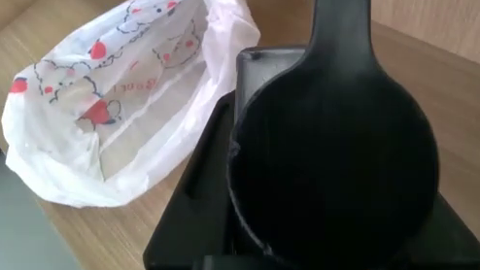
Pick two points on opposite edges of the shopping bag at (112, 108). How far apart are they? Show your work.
Physical size ≈ 33.9 cm
Edge pixels: (21, 178), (247, 6)
Size in pixels = √((247 - 21)² + (178 - 6)²) = 284 px
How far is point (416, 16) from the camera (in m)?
0.38
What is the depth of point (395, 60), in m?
0.40
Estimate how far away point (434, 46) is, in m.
0.40
